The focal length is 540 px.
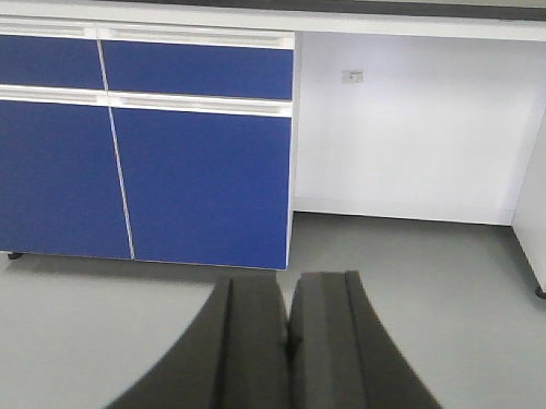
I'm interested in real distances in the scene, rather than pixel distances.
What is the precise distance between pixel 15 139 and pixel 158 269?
0.471 m

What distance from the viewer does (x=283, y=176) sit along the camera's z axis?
3.945ft

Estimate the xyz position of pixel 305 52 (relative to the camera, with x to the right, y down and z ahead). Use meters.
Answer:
(0.084, -0.392, 1.375)

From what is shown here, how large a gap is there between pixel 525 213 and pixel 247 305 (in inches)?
58.62

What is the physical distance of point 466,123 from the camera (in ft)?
4.699

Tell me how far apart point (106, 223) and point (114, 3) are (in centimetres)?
54.6

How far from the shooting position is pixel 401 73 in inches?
54.19

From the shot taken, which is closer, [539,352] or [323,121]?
[539,352]

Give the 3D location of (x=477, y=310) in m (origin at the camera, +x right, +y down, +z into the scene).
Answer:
(0.486, 0.250, 1.288)

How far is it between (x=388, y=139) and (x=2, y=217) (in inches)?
40.10

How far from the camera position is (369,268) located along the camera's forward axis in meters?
1.407

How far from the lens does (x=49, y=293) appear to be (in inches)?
53.58

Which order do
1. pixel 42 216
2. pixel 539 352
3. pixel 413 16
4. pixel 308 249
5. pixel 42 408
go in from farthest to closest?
1. pixel 308 249
2. pixel 42 216
3. pixel 539 352
4. pixel 42 408
5. pixel 413 16

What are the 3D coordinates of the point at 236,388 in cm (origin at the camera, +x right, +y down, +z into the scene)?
(-0.5, 2.8, 8.4)

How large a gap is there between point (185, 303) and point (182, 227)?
7.36 inches

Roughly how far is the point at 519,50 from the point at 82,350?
4.076 feet

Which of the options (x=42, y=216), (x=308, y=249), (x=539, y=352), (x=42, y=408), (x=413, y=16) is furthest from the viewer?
(x=308, y=249)

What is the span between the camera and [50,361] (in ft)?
3.923

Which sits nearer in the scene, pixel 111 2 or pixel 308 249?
pixel 111 2

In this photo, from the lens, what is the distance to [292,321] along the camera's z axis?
10.3 cm

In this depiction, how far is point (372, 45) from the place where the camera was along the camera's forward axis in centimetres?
134.4

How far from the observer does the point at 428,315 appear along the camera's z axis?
4.169 ft

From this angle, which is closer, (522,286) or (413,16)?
(413,16)
